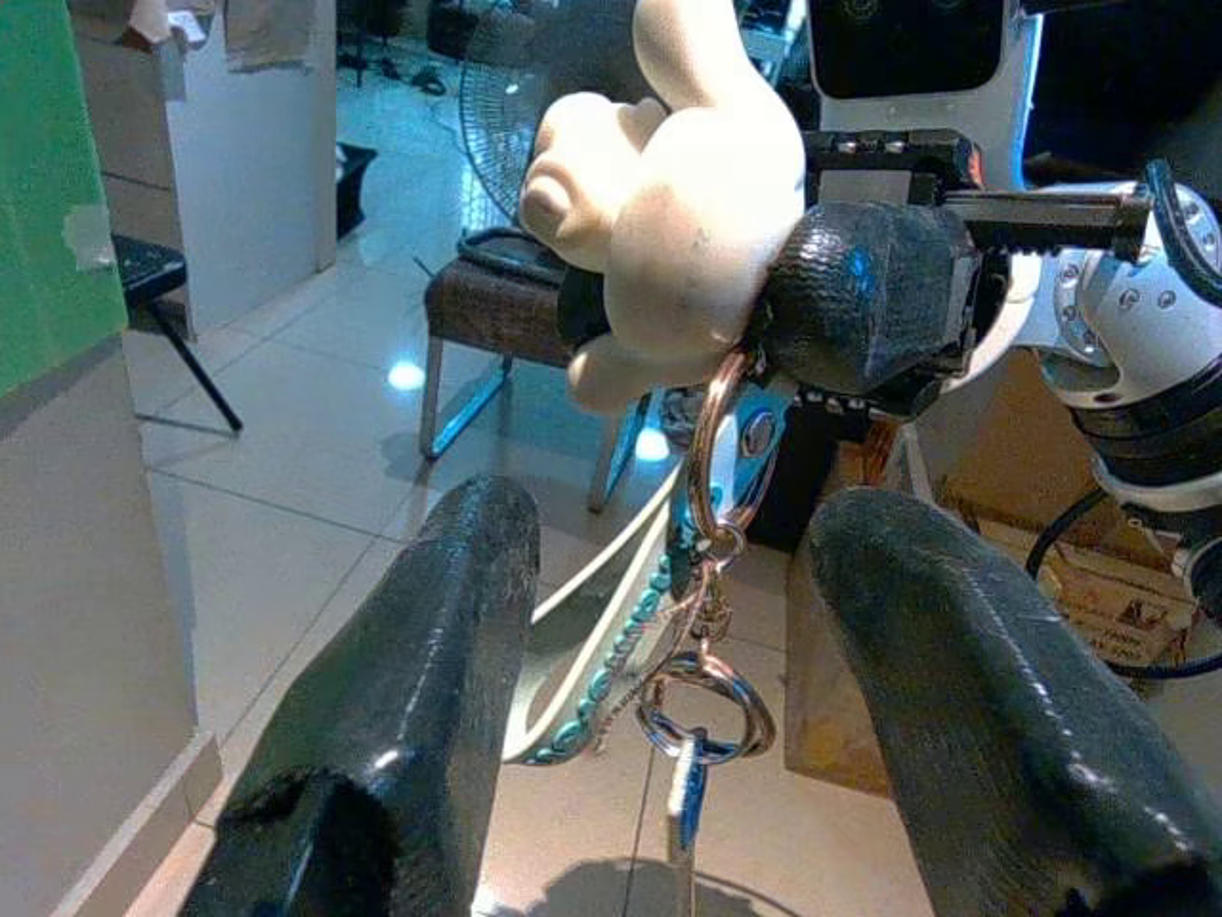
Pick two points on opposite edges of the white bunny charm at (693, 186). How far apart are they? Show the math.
True size ≈ 4.6 cm
Edges: (533, 232), (803, 155)
Apparent size = √((803 − 533)² + (232 − 155)²) = 281 px
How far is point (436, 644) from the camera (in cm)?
6.6
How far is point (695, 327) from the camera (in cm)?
11.2
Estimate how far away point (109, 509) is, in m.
0.66
